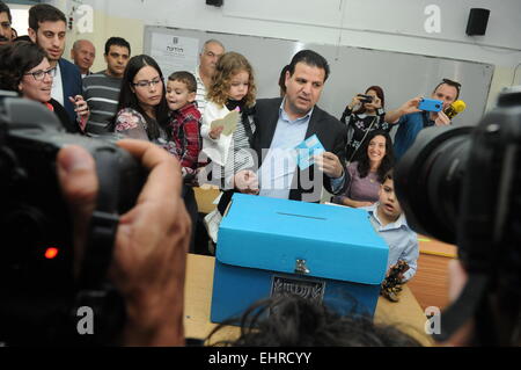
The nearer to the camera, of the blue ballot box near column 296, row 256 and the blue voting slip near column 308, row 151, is the blue ballot box.
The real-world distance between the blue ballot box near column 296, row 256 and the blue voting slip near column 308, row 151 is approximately 67.8 cm.
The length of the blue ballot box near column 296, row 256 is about 45.8 cm.
